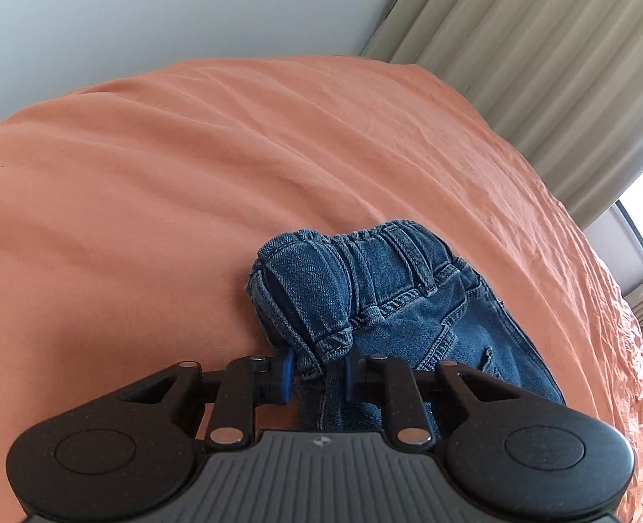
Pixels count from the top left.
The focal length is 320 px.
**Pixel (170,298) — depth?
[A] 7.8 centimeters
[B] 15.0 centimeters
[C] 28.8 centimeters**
B

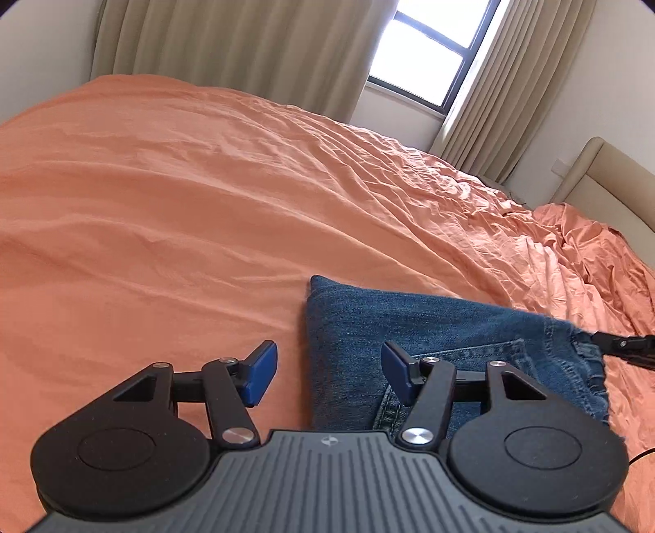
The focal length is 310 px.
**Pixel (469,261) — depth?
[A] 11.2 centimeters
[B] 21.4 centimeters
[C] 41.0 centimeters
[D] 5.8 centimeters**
C

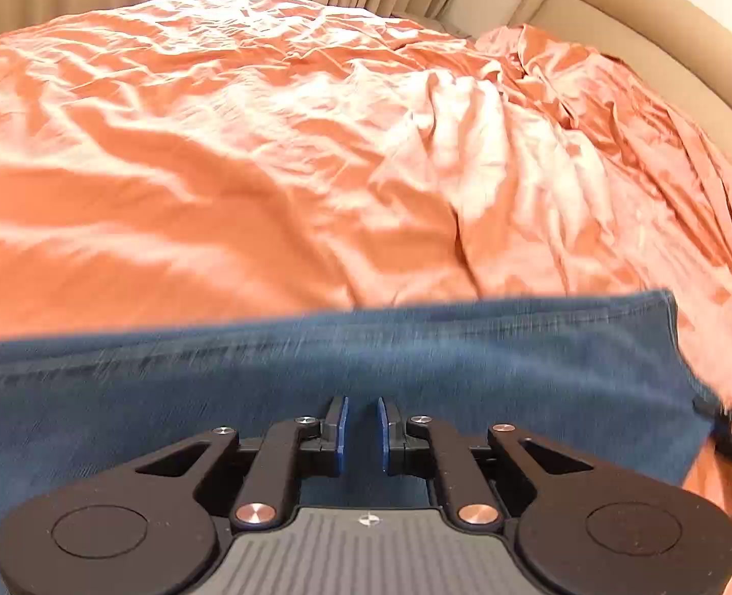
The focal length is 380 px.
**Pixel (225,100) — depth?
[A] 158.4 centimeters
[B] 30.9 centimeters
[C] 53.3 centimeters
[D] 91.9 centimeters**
B

